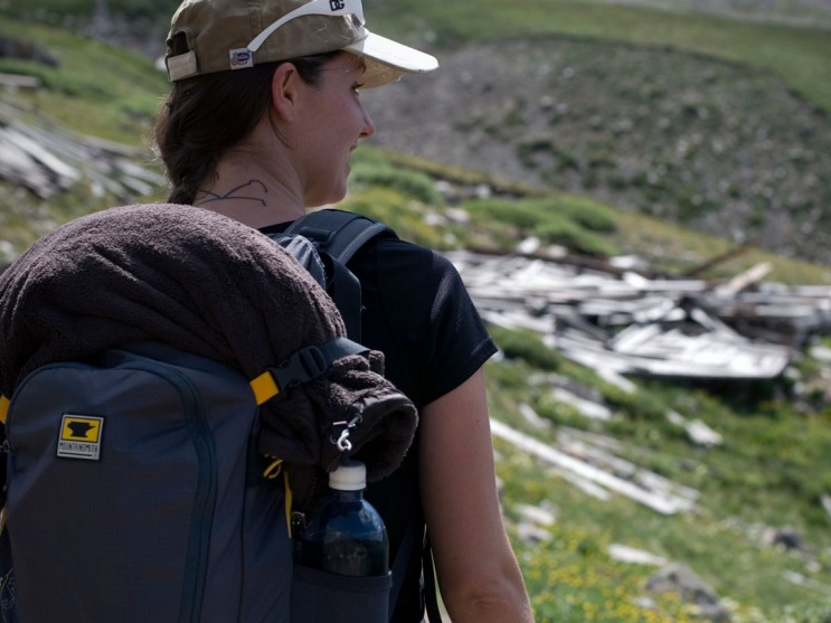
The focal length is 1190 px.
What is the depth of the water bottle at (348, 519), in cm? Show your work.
Opposite edges: (349, 460), (349, 577)
Real size ≈ 18.0 cm
Size in the image = 577 − 460 = 117 px
Distance from the camera = focal length × real size ÷ size in the image = 1190 × 18.0 ÷ 117 = 183.1 cm
